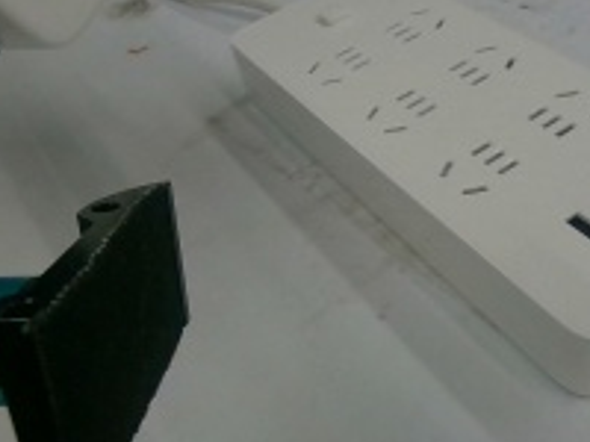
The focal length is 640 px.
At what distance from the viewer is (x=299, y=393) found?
0.642 feet

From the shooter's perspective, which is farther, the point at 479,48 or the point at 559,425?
the point at 479,48

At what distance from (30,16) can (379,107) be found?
0.387 feet

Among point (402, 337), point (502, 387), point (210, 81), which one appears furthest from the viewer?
point (210, 81)

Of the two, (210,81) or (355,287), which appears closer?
(355,287)

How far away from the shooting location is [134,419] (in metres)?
0.091

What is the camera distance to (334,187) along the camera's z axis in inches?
10.06

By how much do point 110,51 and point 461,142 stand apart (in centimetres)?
23.9

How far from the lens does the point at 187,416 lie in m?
0.200

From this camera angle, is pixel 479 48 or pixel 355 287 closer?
pixel 355 287

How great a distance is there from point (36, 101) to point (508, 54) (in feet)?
0.803

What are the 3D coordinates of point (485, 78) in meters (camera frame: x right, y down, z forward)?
(0.071, -0.053, 0.232)

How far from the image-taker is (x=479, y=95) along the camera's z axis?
0.225m

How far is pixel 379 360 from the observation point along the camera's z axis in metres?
0.196

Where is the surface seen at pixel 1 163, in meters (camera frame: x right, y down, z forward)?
(-0.137, -0.027, 0.323)

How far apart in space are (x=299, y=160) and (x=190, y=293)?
0.243ft

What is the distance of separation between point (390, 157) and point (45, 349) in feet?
0.522

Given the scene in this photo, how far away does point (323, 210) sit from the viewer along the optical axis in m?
0.248

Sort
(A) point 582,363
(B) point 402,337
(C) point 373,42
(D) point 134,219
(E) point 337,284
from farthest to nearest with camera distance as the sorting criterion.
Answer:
(C) point 373,42, (E) point 337,284, (B) point 402,337, (A) point 582,363, (D) point 134,219

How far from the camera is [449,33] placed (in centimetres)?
25.7

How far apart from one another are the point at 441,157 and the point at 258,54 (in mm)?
107

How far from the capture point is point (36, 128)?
0.338m

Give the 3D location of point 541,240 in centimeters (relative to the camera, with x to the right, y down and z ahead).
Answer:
(7.0, 0.5, 17.5)
